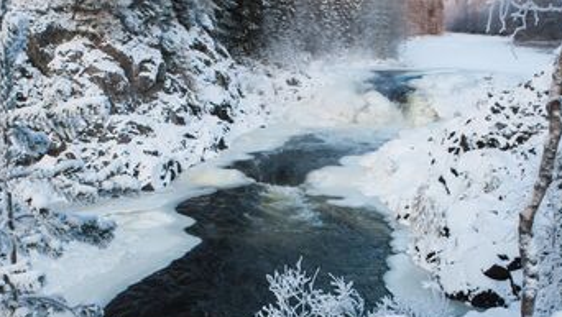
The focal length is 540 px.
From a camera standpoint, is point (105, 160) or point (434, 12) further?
point (434, 12)

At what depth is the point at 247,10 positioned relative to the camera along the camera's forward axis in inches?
1739

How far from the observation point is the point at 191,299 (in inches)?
593

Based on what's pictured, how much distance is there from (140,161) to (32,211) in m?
19.3

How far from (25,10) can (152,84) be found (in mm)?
6942

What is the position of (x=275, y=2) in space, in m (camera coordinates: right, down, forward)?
(-0.54, -13.45, 48.07)

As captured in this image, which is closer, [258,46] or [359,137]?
[359,137]

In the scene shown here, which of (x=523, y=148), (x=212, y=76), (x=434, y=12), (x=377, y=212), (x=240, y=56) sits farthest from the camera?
(x=434, y=12)

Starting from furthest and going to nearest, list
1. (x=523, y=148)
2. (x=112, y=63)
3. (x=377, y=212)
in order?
(x=112, y=63)
(x=377, y=212)
(x=523, y=148)

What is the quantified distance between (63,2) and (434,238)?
74.6ft

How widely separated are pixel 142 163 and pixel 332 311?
59.0ft

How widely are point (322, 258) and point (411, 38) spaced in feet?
211

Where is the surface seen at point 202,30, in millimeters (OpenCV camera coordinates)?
(-5193, -8446, 36466)

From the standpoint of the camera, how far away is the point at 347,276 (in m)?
16.4

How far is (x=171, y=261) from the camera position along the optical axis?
17291 mm

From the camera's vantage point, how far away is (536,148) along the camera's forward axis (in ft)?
56.6

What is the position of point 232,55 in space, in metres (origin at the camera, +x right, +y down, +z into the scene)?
(-3.86, -8.13, 43.45)

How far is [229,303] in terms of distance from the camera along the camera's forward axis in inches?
588

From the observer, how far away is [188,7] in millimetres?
34411

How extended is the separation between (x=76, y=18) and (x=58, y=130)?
2342cm

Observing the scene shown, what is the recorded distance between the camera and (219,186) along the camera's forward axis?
2518cm

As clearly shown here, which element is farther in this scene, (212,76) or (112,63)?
(212,76)

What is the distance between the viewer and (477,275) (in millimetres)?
14970
